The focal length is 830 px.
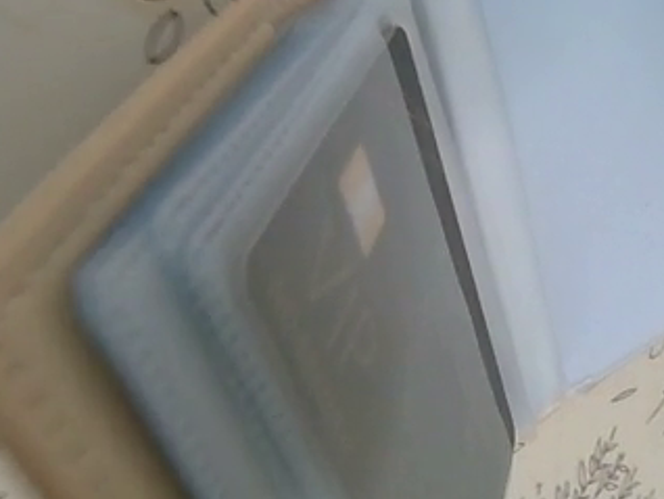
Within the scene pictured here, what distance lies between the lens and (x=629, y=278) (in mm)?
162

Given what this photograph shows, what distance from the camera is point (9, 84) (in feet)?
0.32

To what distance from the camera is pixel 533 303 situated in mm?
151

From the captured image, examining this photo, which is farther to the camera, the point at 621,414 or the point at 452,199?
the point at 621,414

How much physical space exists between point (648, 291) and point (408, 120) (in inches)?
3.08

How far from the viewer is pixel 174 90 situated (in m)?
0.10

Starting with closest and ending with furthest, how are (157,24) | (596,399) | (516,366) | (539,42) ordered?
1. (157,24)
2. (539,42)
3. (516,366)
4. (596,399)

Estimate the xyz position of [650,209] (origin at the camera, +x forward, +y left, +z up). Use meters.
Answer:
(0.157, -0.063, 0.008)

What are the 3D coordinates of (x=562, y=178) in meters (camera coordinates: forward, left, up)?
(0.143, -0.041, 0.013)

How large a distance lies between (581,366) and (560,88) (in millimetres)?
61

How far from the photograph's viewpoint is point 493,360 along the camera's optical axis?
146 millimetres

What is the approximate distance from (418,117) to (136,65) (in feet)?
0.13

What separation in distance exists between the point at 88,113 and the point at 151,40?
0.01m

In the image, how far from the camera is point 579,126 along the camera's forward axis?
14.1 centimetres

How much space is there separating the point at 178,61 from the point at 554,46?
0.06m

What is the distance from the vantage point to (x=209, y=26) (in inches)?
4.21

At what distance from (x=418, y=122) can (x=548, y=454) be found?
0.09m

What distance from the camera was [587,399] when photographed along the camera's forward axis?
0.586 ft

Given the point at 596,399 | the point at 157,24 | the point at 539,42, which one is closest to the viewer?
the point at 157,24

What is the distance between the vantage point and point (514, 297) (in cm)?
14.8

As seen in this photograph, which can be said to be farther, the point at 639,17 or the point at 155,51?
the point at 639,17

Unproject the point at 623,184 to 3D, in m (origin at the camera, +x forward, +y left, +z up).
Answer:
(0.151, -0.055, 0.012)

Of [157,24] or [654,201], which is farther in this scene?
[654,201]
